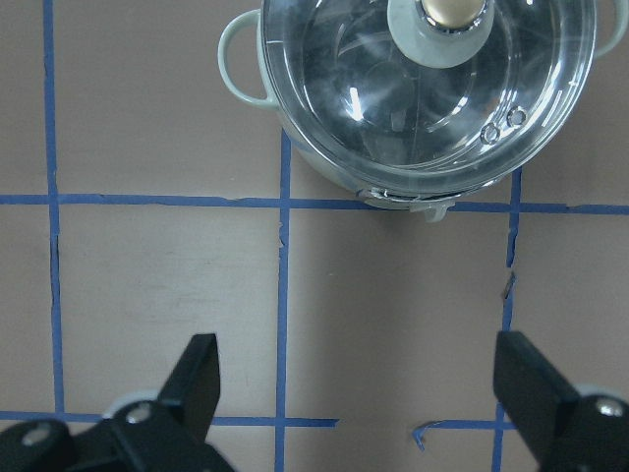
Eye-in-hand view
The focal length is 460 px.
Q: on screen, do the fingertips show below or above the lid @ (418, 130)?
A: below
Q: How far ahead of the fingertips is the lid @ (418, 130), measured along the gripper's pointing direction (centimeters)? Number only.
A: 25
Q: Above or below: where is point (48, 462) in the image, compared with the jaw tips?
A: below
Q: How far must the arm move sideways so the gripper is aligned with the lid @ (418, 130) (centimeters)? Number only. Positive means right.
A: 6
